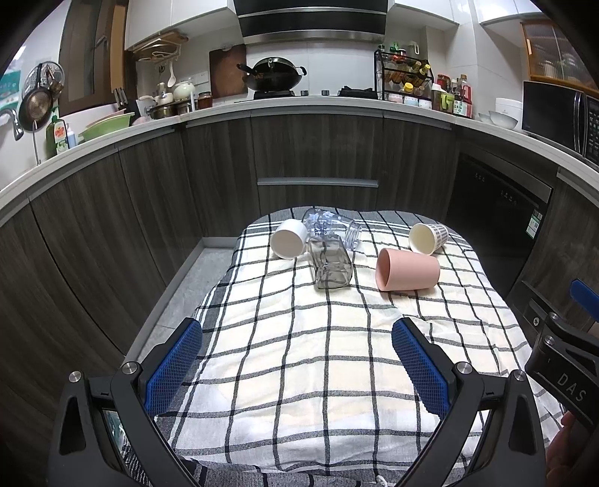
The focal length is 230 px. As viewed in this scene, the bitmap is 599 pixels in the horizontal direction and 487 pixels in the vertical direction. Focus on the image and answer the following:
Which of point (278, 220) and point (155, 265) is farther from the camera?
point (155, 265)

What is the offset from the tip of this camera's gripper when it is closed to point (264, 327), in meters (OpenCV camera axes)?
(-0.050, 0.078, 0.210)

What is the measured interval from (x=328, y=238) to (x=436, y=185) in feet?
3.010

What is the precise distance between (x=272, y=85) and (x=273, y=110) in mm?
291

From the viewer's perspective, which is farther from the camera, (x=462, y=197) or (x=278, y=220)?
(x=462, y=197)

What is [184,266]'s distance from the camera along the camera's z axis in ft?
3.782

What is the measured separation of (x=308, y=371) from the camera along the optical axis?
27.5 centimetres

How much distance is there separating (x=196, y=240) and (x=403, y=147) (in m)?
1.234

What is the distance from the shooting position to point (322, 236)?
467 millimetres

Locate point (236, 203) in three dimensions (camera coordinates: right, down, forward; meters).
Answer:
(-0.329, -0.274, 1.196)

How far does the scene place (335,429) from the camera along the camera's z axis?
20.7cm

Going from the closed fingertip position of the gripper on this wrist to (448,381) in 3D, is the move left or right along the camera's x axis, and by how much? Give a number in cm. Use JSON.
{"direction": "right", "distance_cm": 5.3}

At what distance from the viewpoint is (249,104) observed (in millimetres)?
864

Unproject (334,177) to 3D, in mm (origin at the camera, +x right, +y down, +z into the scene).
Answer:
(182, -373, 1063)

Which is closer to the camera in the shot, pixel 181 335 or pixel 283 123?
pixel 181 335

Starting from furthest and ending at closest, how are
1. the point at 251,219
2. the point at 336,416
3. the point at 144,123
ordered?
the point at 251,219 → the point at 144,123 → the point at 336,416

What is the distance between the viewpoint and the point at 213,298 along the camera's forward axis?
1.289ft

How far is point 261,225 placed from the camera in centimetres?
60.4

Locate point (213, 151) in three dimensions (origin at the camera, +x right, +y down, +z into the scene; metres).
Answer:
(-0.419, -0.517, 1.029)

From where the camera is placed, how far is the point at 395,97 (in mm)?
1013

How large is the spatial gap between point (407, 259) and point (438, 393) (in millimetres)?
335

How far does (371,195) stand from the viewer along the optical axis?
109.2cm

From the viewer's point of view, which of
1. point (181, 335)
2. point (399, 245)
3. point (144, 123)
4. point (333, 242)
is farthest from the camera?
point (144, 123)

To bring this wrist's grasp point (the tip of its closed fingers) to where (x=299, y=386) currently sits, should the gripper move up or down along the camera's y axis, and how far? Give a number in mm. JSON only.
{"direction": "down", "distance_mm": 133}

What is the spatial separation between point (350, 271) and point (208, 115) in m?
1.005

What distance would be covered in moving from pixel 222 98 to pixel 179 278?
125.9 cm

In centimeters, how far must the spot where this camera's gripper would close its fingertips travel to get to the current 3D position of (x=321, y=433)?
18.8
